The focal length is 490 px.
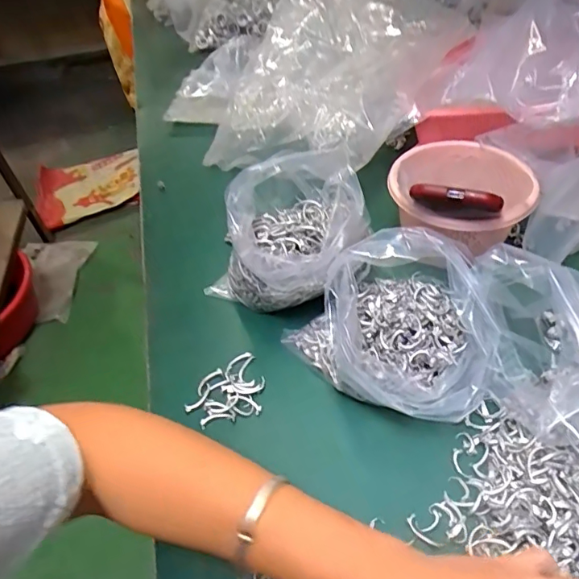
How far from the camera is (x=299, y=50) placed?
2.276ft

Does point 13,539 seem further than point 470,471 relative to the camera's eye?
No

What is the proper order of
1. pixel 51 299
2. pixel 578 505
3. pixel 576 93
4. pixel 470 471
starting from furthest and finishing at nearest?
pixel 51 299 → pixel 576 93 → pixel 470 471 → pixel 578 505

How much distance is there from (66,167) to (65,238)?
38.6 centimetres

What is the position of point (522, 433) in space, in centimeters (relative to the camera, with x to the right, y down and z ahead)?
(18.6, 11.5, 38.9)

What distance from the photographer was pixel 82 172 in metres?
1.870

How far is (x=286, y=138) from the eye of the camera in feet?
2.019

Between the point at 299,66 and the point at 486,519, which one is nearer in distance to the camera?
the point at 486,519

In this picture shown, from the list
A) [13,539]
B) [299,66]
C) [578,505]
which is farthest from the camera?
[299,66]

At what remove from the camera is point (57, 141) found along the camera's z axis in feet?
6.241

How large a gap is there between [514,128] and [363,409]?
376mm

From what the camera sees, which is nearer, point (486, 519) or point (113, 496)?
point (113, 496)

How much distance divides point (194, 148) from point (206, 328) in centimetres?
32.0

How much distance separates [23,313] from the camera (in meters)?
1.483

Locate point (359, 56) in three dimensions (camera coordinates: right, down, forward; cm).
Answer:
(9.9, -32.9, 69.6)

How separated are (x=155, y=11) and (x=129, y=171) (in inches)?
31.70

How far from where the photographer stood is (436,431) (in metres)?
0.413

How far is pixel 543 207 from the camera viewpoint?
556mm

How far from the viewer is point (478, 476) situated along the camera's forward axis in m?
0.383

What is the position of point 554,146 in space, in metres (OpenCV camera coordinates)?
(0.314, -0.169, 0.578)

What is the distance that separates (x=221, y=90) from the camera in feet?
2.582

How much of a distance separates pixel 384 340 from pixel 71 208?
1.624 meters

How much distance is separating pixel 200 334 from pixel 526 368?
31.2 centimetres
